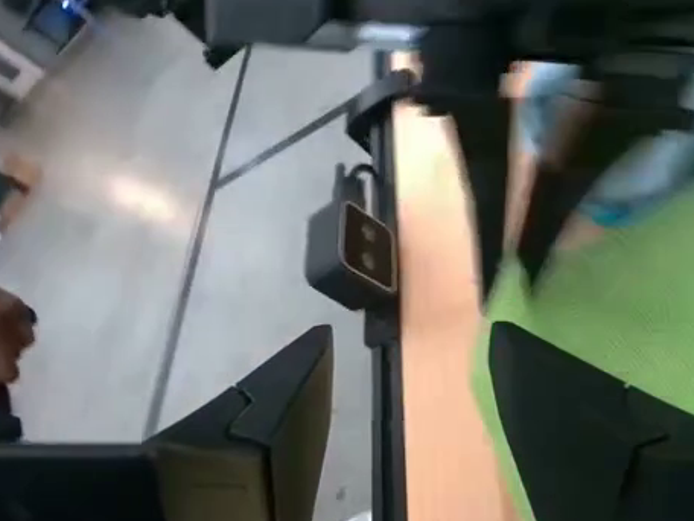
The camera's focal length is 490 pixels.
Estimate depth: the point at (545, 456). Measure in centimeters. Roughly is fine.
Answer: 8
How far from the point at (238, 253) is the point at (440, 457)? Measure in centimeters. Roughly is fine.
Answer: 188
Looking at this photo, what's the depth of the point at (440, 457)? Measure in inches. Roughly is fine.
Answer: 9
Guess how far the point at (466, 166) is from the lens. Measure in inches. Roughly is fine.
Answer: 6
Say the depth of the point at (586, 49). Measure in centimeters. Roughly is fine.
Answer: 13
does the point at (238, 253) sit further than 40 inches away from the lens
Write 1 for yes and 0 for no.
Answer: 1
